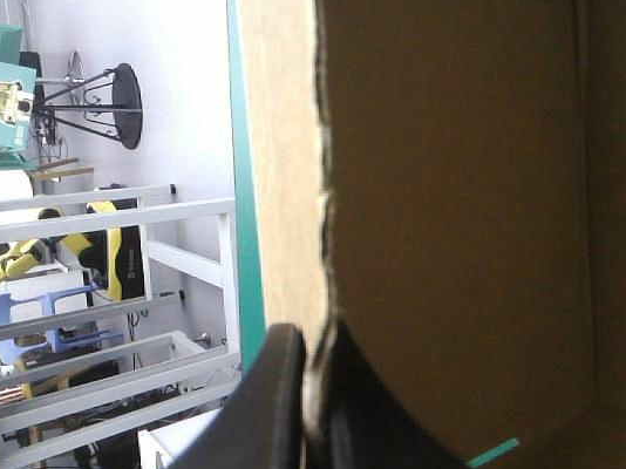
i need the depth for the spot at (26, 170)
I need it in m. 3.469 metres.
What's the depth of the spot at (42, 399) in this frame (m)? 1.978 metres.
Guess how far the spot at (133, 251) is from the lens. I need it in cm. 339.2 centimetres.
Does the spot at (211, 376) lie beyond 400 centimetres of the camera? No.
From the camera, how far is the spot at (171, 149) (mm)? 3023 millimetres.
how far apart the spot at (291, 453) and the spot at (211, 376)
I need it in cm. 244.9 centimetres.
